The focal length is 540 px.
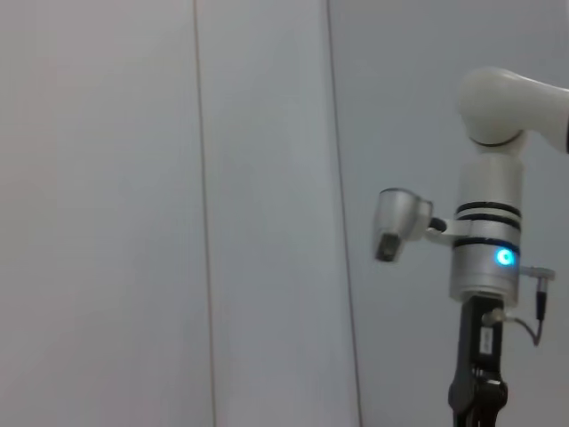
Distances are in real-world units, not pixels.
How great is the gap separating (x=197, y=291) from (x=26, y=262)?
20.9 cm

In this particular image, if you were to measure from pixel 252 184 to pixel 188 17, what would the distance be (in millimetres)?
220

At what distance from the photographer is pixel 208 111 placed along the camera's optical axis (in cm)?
65.9

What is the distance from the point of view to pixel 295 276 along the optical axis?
78.8 centimetres

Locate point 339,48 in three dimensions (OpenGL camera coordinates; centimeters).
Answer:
(11.1, 30.7, -99.6)

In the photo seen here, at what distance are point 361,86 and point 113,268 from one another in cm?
61.6

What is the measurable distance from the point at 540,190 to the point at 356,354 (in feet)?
1.279

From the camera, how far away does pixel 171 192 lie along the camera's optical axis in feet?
1.918

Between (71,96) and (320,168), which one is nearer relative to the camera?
(71,96)

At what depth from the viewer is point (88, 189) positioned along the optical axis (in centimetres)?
49.0

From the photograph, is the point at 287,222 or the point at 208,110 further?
the point at 287,222

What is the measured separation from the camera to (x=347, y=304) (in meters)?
0.918

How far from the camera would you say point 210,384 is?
1.974 feet

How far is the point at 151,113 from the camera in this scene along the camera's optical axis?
573 millimetres

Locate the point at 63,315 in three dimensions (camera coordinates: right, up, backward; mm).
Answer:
(-178, -82, -452)

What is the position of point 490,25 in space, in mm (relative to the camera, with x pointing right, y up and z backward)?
(328, 296, -847)

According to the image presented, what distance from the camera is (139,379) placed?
1.691 feet

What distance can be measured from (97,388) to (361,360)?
54.4 cm

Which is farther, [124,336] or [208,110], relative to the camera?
[208,110]

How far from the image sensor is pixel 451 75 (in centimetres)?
87.5

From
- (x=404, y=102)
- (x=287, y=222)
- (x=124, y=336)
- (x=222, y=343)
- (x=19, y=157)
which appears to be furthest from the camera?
(x=404, y=102)

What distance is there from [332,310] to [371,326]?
3.47 inches

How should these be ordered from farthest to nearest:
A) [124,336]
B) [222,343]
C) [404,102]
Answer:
[404,102] > [222,343] > [124,336]
